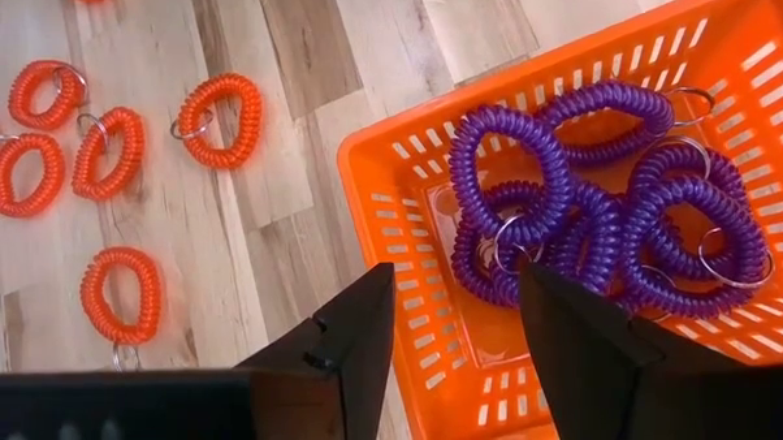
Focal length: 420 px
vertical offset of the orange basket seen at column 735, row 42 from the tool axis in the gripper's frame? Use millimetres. 58 up
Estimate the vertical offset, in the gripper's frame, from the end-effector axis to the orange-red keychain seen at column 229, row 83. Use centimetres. 3.7 up
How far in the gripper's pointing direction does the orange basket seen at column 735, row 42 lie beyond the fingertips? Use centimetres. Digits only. 5.9
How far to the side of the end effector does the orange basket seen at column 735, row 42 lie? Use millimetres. 97 right
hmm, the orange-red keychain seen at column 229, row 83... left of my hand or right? left
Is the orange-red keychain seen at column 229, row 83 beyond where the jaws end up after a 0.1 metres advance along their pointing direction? yes
